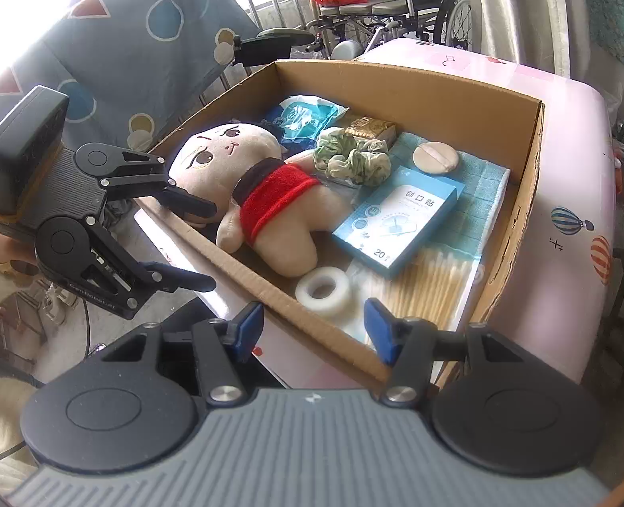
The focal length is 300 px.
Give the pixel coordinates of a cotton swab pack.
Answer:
(433, 284)

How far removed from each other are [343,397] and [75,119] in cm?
156.1

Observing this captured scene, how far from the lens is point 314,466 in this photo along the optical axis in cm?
4.3

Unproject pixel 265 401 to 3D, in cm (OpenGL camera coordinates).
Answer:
(-1.0, -3.3, -5.9)

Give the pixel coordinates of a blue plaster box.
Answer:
(401, 220)

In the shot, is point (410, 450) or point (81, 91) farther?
point (81, 91)

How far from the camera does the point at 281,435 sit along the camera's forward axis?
0.051 meters

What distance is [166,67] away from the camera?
1.116 meters

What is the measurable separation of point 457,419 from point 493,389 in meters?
0.015

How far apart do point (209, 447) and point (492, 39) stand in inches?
37.47

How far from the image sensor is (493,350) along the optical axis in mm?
78

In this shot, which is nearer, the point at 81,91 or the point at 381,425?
the point at 381,425

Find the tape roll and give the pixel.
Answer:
[325,288]

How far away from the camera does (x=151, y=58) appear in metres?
1.037

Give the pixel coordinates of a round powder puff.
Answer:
(435, 157)

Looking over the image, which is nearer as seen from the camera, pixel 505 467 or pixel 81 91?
pixel 505 467

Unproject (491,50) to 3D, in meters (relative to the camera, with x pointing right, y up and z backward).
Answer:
(0.504, 0.567, -0.576)

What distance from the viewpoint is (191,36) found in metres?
1.087

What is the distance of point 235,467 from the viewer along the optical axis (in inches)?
1.65

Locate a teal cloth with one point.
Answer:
[481,200]

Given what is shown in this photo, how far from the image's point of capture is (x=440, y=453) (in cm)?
4.3

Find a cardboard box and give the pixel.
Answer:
[524, 200]
